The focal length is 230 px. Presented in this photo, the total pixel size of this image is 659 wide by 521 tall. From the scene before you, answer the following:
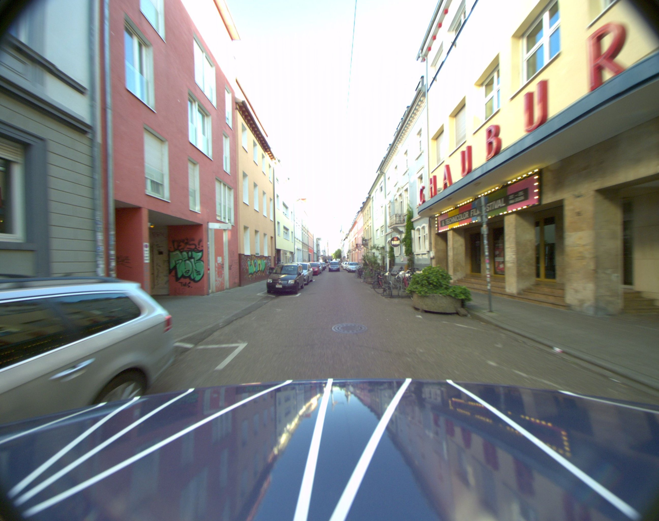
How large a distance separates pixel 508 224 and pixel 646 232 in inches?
113

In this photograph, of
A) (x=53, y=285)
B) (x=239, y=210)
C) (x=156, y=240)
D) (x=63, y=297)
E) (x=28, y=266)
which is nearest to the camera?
(x=63, y=297)

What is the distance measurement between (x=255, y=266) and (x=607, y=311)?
15893mm

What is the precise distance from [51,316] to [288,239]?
2783 centimetres

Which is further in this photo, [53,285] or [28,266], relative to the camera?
[53,285]

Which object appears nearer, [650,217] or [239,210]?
[650,217]

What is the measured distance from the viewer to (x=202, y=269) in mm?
10022

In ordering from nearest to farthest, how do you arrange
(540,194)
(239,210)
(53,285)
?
(53,285) → (540,194) → (239,210)

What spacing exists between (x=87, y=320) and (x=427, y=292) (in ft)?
22.6

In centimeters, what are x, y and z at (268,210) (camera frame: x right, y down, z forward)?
(-528, -450, 1974)

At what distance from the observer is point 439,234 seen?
13.2 metres

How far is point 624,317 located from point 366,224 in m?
39.9

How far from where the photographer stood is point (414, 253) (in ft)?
57.4

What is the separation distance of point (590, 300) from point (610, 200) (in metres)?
2.33

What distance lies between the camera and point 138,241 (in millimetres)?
6809

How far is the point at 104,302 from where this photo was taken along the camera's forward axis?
2.29 metres

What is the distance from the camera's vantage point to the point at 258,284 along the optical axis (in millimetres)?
15967

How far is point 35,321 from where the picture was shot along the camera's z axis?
1682 mm

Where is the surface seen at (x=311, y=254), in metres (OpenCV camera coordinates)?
(-4.94, -2.28, 58.63)

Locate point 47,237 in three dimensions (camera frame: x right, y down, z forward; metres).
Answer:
(-5.66, -0.51, 4.62)

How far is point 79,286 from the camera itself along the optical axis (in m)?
5.16

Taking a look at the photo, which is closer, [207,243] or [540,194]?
[540,194]

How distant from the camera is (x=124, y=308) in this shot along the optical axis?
7.91ft
